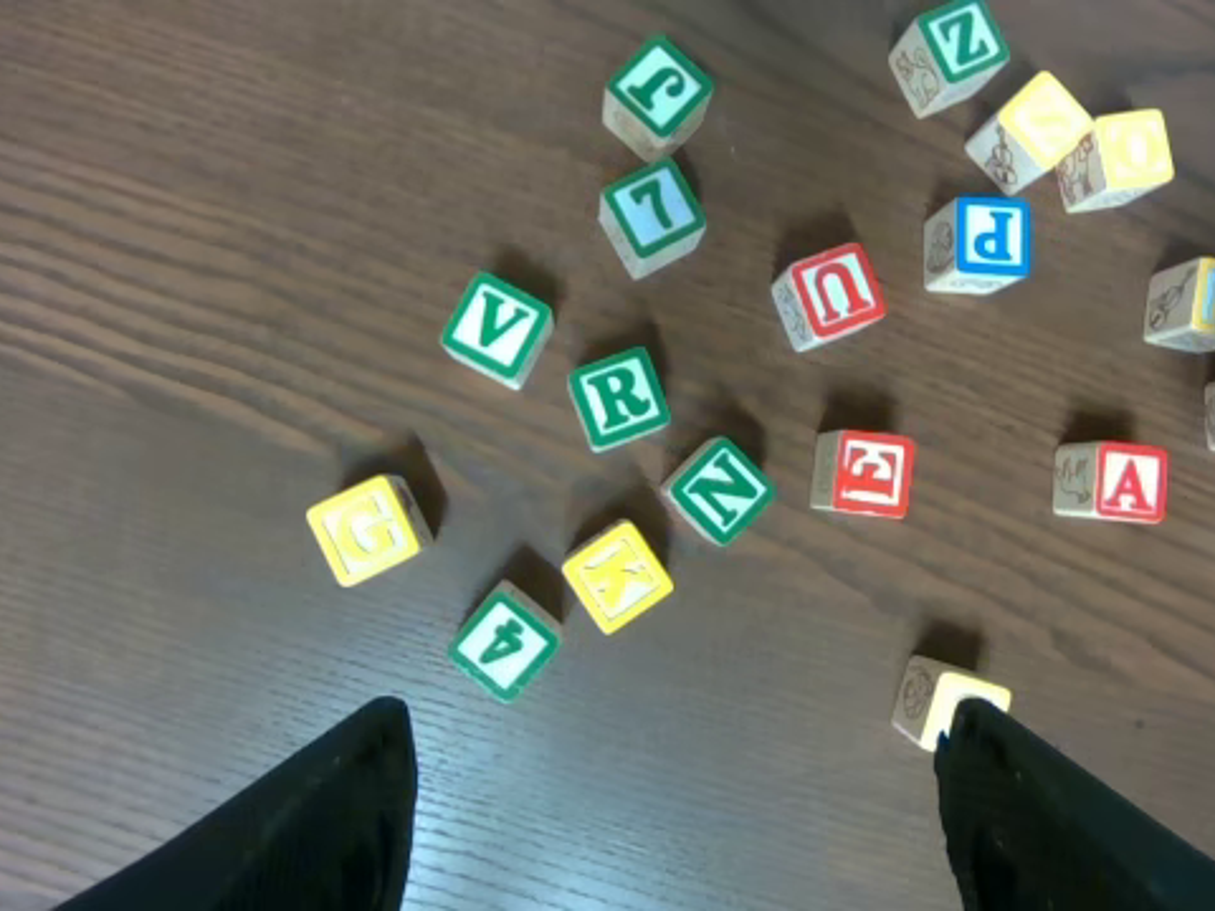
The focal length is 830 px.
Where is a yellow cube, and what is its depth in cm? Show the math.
Position in the image: (370, 527)
Opposite edges: (325, 550), (414, 506)
Size in the image = √((414 − 325)² + (550 − 506)²) = 99 px
Real size ≈ 3.3 cm
Depth = focal length × real size ÷ size in the image = 830 × 3.3 ÷ 99 = 27.7 cm
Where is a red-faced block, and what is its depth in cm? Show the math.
Position in the image: (859, 459)
Opposite edges: (859, 512), (867, 434)
Size in the image = √((867 − 859)² + (512 − 434)²) = 78 px
Real size ≈ 2.9 cm
Depth = focal length × real size ÷ size in the image = 830 × 2.9 ÷ 78 = 30.9 cm
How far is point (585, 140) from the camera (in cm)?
32.9
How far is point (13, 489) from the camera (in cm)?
30.0
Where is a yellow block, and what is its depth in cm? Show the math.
Position in the image: (1046, 117)
Opposite edges: (1020, 92), (1073, 151)
Size in the image = √((1073 − 1020)² + (151 − 92)²) = 79 px
Real size ≈ 3.1 cm
Depth = focal length × real size ÷ size in the image = 830 × 3.1 ÷ 79 = 32.6 cm
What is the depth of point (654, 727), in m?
0.323
